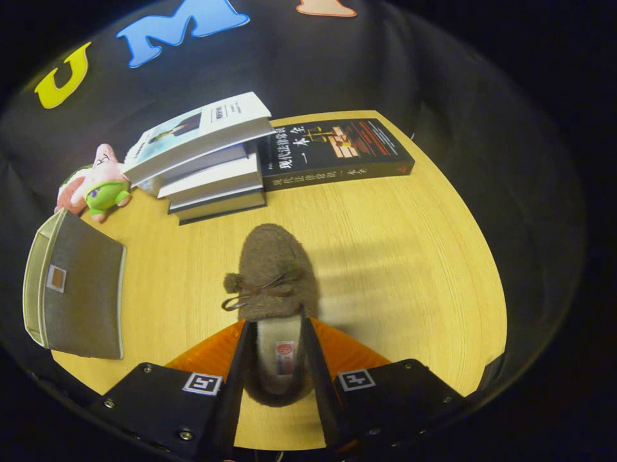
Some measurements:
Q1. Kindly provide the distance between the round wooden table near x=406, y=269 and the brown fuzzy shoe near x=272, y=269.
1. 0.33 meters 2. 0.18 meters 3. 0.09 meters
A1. 2. 0.18 meters

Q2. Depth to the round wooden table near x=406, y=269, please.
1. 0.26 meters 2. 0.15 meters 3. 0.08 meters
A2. 1. 0.26 meters

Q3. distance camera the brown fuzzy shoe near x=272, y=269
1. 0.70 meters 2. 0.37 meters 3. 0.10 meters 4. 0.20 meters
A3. 4. 0.20 meters

